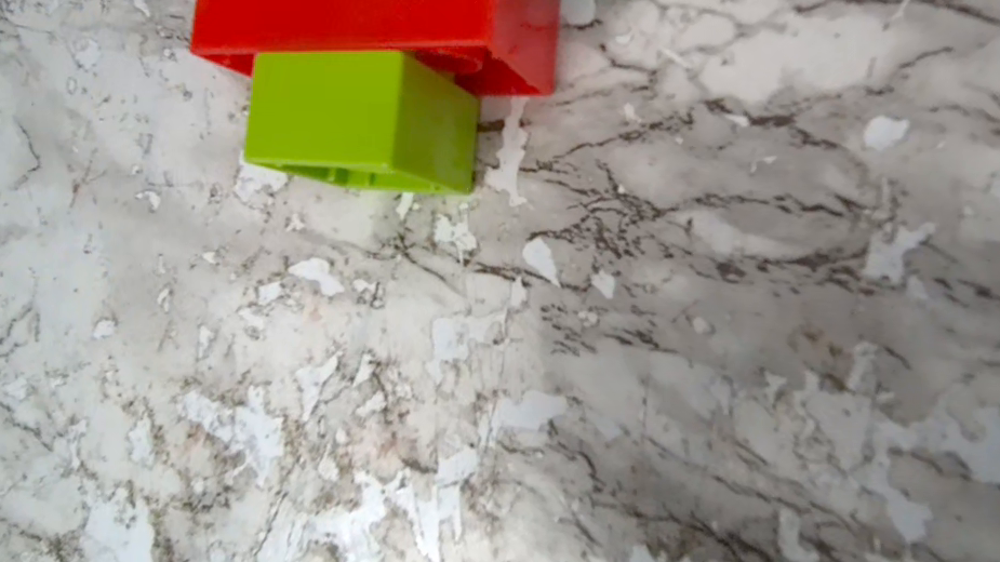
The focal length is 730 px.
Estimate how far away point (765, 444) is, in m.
0.13
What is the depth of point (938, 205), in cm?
12.1
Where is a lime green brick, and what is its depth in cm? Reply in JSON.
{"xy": [355, 118], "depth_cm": 12.4}
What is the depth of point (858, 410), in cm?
12.2
